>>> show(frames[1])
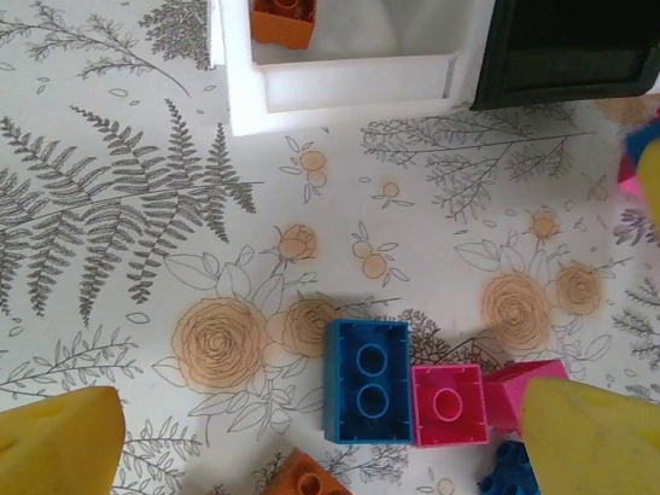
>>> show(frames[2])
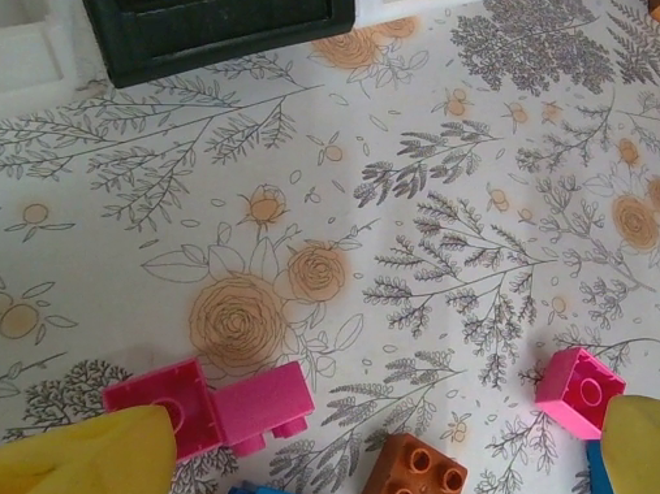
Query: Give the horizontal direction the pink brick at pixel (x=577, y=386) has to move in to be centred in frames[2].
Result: left
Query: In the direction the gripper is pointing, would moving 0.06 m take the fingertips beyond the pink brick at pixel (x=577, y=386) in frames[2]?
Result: no
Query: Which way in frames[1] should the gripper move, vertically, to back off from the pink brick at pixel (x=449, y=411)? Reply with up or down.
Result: up
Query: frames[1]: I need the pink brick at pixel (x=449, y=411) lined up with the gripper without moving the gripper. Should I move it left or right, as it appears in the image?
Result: left
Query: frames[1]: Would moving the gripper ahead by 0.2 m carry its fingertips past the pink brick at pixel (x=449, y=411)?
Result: yes
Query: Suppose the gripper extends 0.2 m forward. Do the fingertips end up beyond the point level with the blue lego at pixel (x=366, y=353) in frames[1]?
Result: yes
